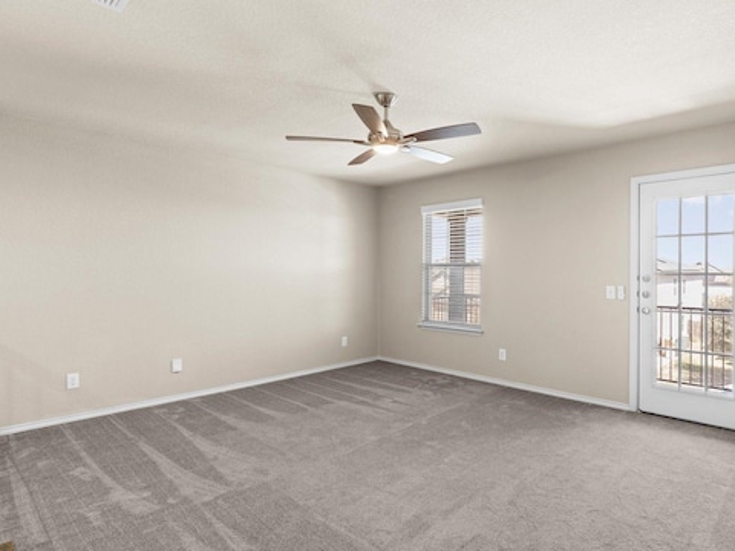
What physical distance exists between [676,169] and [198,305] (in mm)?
4669

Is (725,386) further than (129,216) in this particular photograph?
No

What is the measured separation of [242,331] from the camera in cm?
517

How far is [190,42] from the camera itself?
8.27 ft

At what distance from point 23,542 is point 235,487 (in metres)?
0.96

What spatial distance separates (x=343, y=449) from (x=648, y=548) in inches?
76.9

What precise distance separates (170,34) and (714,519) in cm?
377

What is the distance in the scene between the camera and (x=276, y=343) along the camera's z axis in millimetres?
5451

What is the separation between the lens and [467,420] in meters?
3.87

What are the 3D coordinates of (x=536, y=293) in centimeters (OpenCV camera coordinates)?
(182, 19, 479)

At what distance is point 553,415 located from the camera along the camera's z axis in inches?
155

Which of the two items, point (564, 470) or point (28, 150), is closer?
point (564, 470)

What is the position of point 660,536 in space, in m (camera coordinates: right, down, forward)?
(1.43, 1.27, 2.13)

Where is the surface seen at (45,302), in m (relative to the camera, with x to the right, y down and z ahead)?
(-2.63, 0.22, 3.99)

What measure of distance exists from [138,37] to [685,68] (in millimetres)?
3060

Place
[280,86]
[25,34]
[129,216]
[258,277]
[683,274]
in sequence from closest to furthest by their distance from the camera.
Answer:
1. [25,34]
2. [280,86]
3. [683,274]
4. [129,216]
5. [258,277]

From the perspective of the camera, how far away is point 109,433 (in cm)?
373

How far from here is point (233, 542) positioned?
224cm

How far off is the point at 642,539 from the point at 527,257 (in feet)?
10.4

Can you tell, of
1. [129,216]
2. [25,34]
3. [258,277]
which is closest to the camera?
[25,34]

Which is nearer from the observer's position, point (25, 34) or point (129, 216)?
point (25, 34)

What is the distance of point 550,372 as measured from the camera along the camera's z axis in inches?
183

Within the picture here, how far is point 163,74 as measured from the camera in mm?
2946
